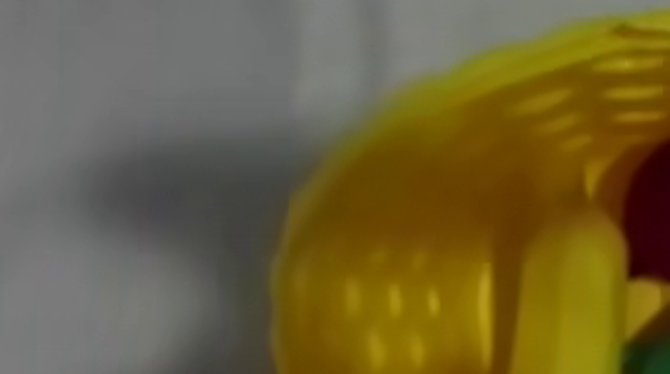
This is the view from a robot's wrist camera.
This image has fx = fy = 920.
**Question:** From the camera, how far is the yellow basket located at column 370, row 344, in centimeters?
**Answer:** 26.2

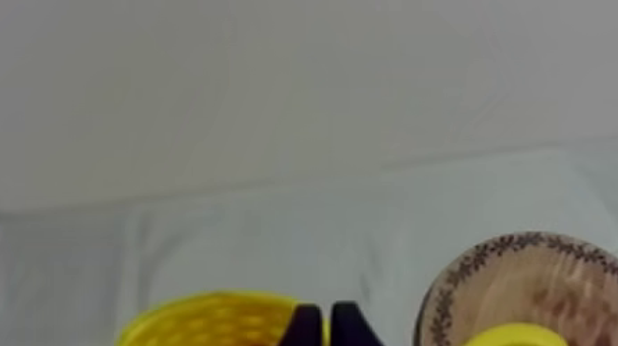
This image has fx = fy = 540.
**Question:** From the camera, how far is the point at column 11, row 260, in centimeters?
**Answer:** 63.8

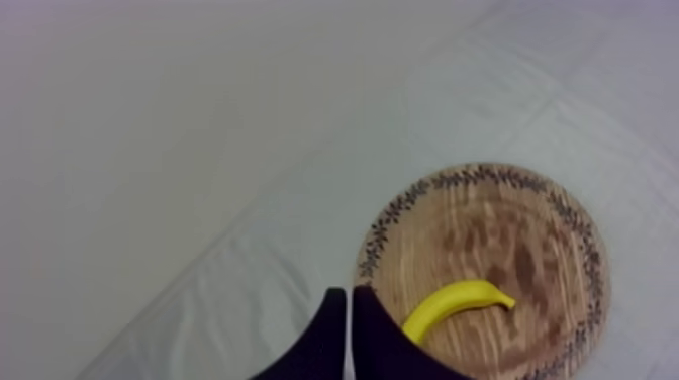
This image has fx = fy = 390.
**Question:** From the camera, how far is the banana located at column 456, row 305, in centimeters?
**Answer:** 45.7

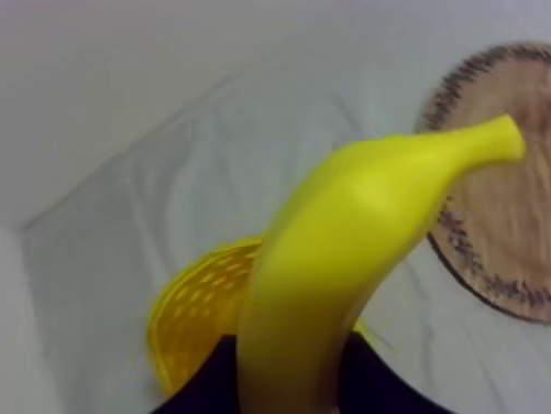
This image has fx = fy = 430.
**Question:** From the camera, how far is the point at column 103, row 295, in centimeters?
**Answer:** 55.0

